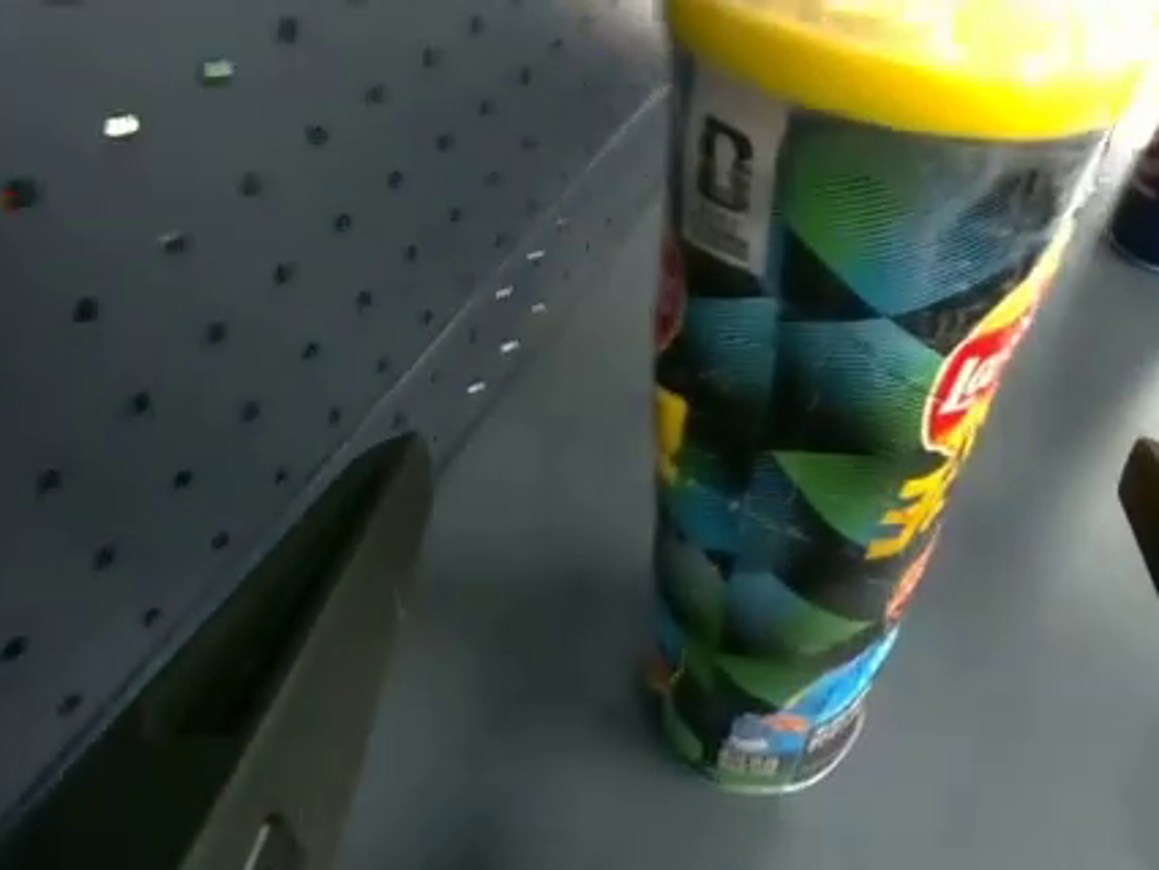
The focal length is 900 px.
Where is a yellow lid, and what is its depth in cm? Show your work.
Pixel: (994, 69)
Opposite edges: (726, 69), (1141, 69)
Size in pixels = 1141 - 726 = 415 px
Physical size ≈ 5.2 cm
Distance = focal length · physical size / size in pixels = 900 · 5.2 / 415 = 11.3 cm
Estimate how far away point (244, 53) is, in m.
0.205
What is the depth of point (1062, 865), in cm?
23.9
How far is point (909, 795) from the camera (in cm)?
25.1
